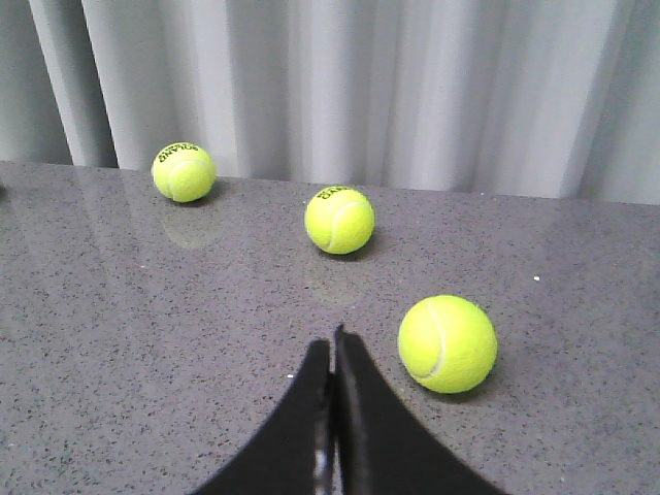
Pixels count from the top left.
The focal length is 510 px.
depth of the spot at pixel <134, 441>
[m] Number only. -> 0.325
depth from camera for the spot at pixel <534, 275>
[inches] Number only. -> 19.0
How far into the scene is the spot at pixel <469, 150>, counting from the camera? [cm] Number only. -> 62.8
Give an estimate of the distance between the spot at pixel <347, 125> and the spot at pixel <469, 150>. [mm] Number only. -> 155
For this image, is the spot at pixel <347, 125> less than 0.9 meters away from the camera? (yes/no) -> yes
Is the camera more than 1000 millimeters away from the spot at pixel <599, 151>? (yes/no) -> no
